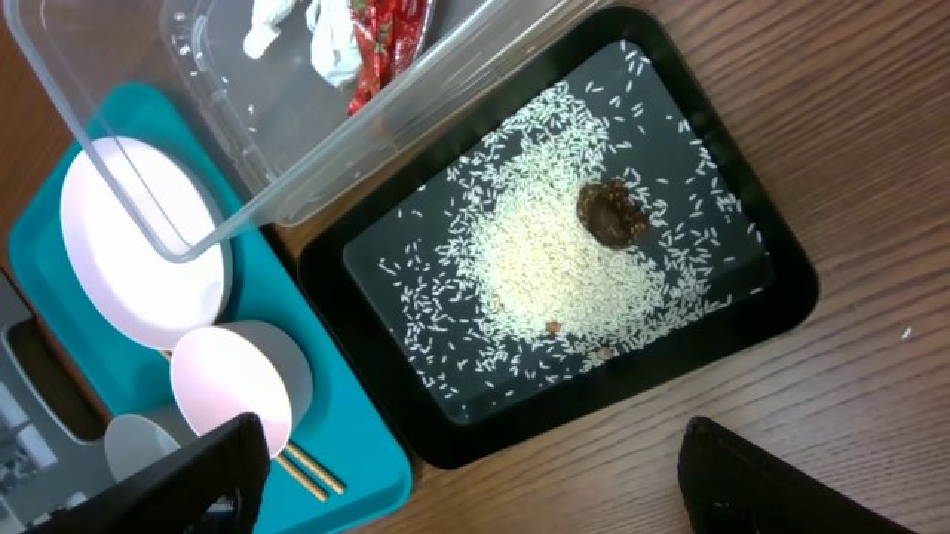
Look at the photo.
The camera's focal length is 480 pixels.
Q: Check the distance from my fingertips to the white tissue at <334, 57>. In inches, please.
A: The white tissue at <334, 57> is 10.5 inches away.
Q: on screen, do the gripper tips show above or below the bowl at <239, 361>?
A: In the photo, the gripper tips are below the bowl at <239, 361>.
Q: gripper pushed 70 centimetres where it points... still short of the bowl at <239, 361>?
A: No
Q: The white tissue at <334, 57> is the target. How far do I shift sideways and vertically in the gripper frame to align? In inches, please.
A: The gripper should go 3.3 inches left and 2.6 inches up.
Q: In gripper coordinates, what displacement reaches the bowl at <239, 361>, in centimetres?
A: Using the gripper's own axes, the move from the fingertips to the bowl at <239, 361> is 20.2 centimetres left, 17.7 centimetres down and 27.0 centimetres forward.
